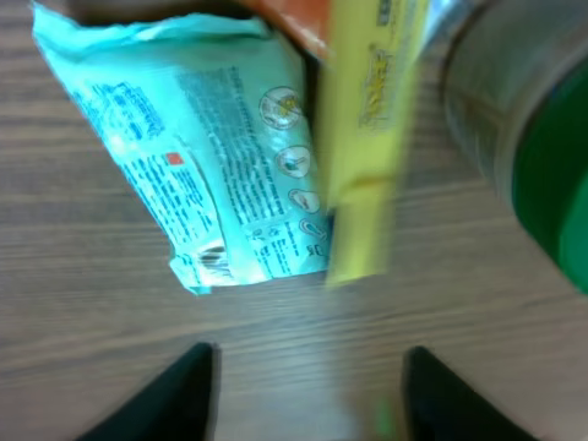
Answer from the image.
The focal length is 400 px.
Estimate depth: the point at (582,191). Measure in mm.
76 mm
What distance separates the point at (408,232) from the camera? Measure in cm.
18.8 cm
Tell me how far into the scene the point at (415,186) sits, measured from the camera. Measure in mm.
172 mm
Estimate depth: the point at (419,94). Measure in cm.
14.8 cm
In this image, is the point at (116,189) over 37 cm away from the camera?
no
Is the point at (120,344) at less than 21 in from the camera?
yes
